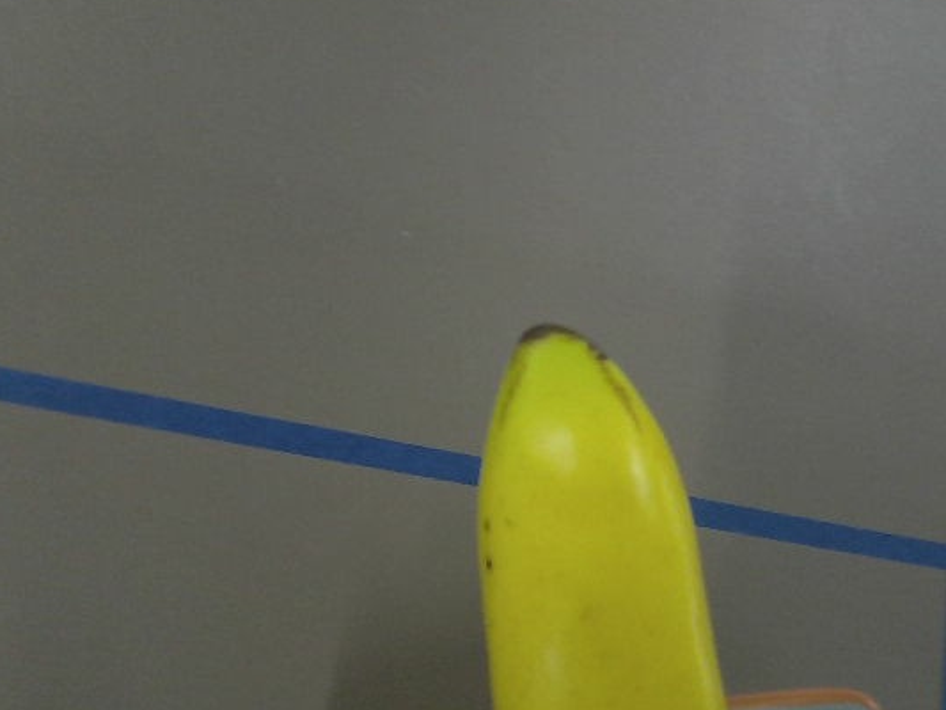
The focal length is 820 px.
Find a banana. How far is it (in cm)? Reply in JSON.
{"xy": [607, 691], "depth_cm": 11.8}
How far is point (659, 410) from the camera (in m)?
0.29
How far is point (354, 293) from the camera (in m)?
0.28
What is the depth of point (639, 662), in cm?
11.9
